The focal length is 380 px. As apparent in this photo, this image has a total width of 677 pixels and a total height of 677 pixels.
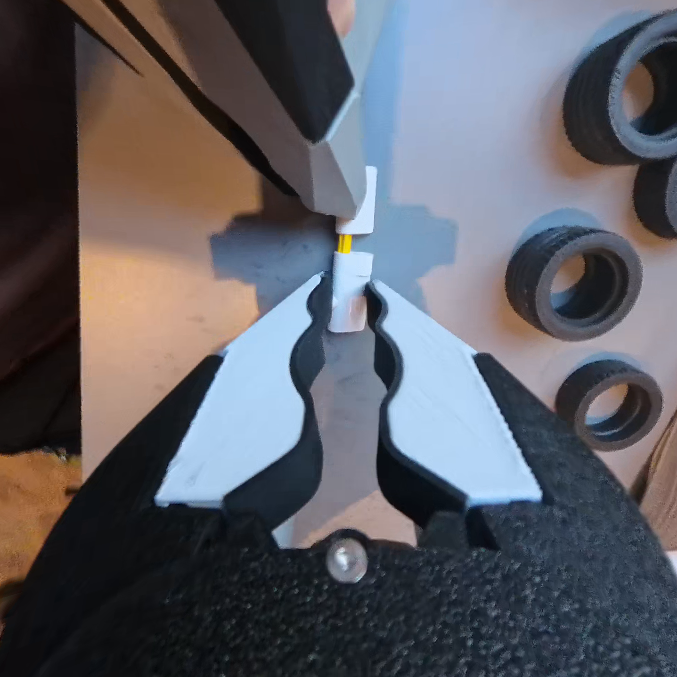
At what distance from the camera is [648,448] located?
0.197 metres

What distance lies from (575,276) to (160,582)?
0.174m

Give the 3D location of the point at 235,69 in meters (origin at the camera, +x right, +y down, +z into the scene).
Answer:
(-0.017, -0.044, 0.060)

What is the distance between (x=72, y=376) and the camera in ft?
0.846

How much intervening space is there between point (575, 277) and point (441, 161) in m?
0.077

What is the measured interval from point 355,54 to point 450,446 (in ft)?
0.293

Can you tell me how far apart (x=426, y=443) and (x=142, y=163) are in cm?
13.4

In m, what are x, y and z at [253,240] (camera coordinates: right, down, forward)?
(-0.032, -0.039, 0.146)

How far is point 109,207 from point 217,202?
0.039m

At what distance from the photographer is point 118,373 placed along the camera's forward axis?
0.536 ft

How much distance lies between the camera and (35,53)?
0.144m

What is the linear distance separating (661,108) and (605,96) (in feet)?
0.121

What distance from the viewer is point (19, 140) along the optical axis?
0.146 m

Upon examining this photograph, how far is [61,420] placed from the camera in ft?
0.881

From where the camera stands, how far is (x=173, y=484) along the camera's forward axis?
0.068 meters

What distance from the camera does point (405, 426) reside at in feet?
0.253

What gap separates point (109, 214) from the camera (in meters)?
0.139

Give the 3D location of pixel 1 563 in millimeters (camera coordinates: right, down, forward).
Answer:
(-892, 594, 1078)
